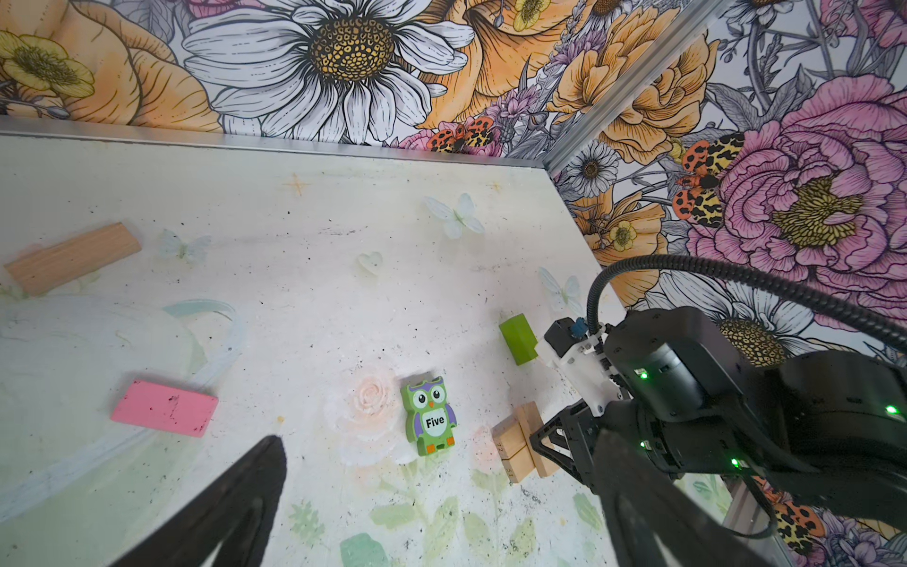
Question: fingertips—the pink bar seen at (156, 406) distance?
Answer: My estimate: 0.275 m.

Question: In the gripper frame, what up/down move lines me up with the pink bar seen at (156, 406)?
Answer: Go 0.112 m down.

